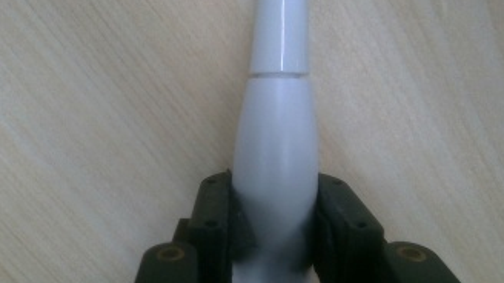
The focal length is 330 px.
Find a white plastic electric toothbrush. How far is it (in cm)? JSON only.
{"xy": [277, 159], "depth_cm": 8.1}
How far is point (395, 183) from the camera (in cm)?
11.1
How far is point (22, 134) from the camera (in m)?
0.11
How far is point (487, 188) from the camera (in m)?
0.11
